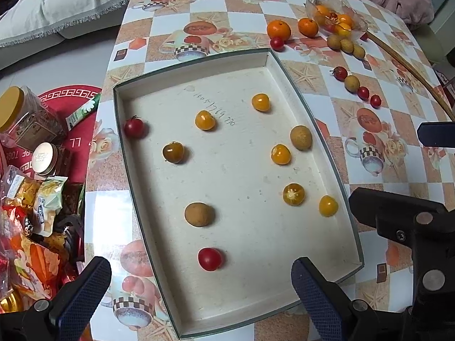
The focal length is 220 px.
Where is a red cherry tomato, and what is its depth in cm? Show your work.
Pixel: (209, 258)
Endpoints: (198, 259), (222, 259)
Size in the image = 222 - 198 = 24 px
Physical size ≈ 2.3 cm
Distance = focal length × physical size / size in the image = 220 × 2.3 / 24 = 21.1 cm
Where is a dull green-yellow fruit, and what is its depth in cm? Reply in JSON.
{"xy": [351, 83], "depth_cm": 23.7}
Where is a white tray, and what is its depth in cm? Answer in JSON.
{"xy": [229, 172], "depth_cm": 23.6}
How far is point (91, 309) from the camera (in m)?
0.083
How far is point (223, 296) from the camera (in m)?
0.214
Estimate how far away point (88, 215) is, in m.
0.241
